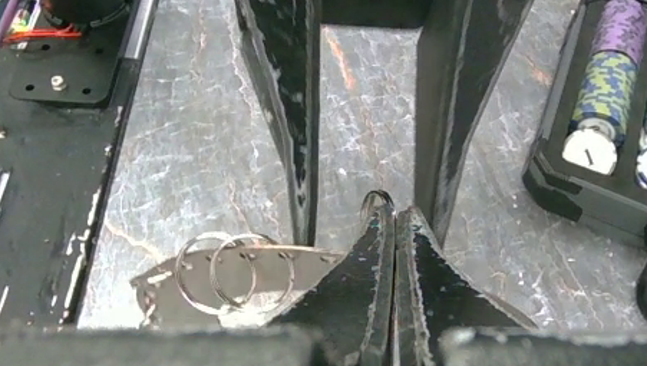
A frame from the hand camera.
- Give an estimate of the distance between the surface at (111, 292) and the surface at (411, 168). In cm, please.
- A straight line from the surface at (111, 292) to the surface at (411, 168) would be 22.0 centimetres long.
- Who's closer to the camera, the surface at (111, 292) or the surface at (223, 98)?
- Comparing how far the surface at (111, 292) and the surface at (223, 98) are from the camera, the nearer is the surface at (111, 292).
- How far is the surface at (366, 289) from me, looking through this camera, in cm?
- Measured from the camera, the surface at (366, 289) is 9.5 centimetres away.
